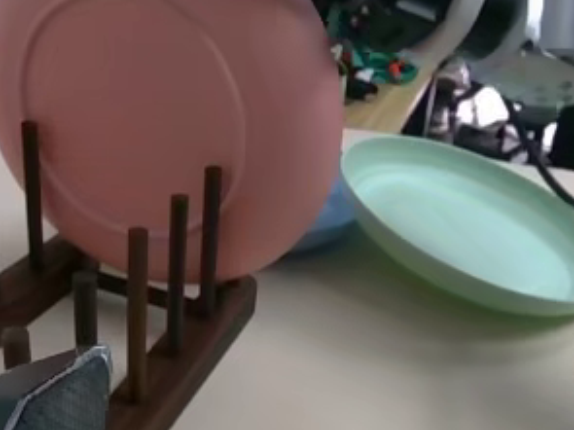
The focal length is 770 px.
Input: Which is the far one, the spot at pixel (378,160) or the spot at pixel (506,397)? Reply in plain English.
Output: That would be the spot at pixel (378,160).
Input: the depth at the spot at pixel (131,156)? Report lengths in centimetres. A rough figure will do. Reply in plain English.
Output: It's roughly 37 centimeters from the lens.
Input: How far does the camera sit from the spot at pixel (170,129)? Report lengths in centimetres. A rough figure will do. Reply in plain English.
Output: Somewhere near 35 centimeters.
